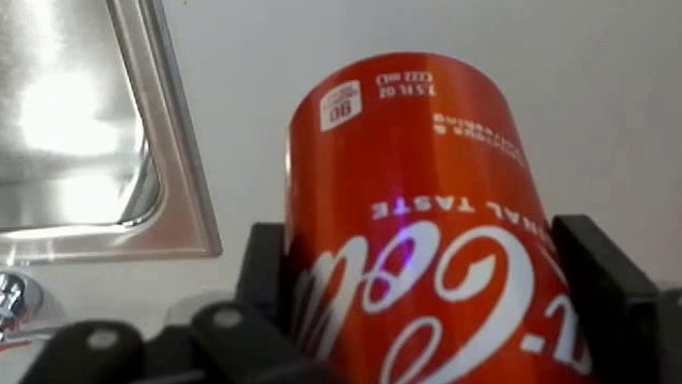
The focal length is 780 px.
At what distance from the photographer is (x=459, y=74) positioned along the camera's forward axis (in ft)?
0.579

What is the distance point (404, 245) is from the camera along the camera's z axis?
0.136 meters

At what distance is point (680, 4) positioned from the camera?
0.478m

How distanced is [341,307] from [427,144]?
39mm

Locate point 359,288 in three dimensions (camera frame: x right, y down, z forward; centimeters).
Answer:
(0.3, 1.6, 13.4)

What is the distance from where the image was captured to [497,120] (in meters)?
0.172

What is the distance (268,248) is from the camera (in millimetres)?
148

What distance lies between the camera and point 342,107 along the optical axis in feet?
0.557

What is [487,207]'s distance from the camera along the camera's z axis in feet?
0.473

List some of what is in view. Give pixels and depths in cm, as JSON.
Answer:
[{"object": "can", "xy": [411, 156], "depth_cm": 15.1}]

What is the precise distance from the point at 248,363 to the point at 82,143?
0.579m

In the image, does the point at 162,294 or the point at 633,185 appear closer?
the point at 633,185

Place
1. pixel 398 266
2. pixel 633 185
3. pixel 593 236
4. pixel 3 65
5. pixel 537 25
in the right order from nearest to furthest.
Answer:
pixel 398 266, pixel 593 236, pixel 537 25, pixel 633 185, pixel 3 65

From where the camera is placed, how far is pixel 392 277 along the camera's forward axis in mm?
132

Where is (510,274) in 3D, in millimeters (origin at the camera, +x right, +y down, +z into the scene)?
(28, 14, 133)

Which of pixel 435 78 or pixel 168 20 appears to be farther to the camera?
pixel 168 20

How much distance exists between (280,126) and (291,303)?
40.3 cm

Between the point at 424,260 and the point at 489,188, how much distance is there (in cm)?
2.4
